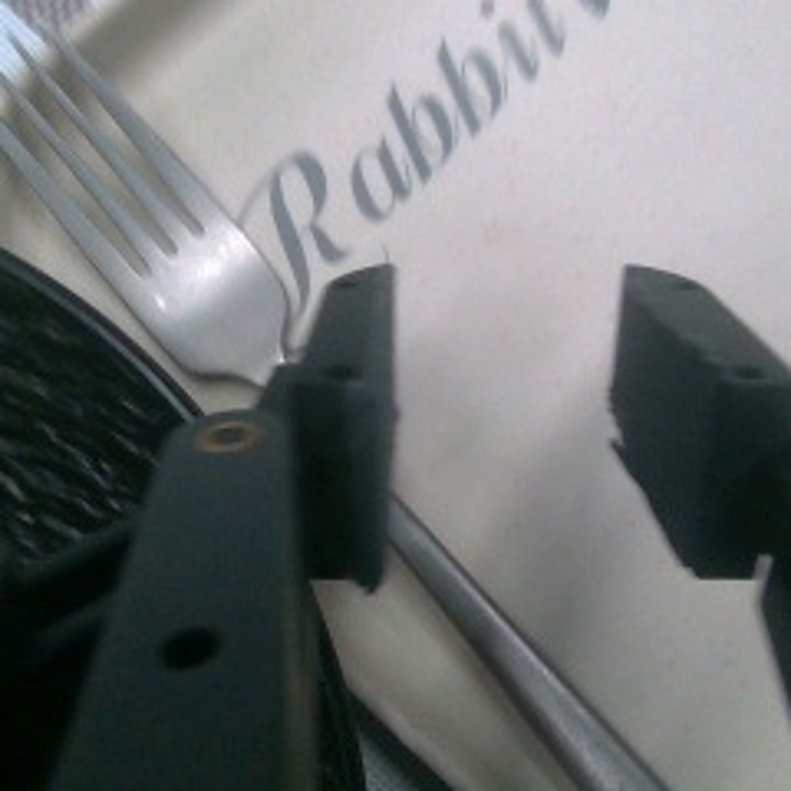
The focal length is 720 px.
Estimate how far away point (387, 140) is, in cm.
13.3
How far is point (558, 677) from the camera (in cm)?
12.5
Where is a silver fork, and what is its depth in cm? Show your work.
Position in the image: (196, 285)
Edge pixels: (87, 254), (188, 168)
Size in pixels = √((188 - 87)² + (254 - 168)²) = 133 px
Actual size ≈ 2.3 cm
Depth = focal length × actual size / size in pixels = 720 × 2.3 / 133 = 12.5 cm
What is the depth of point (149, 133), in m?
0.128
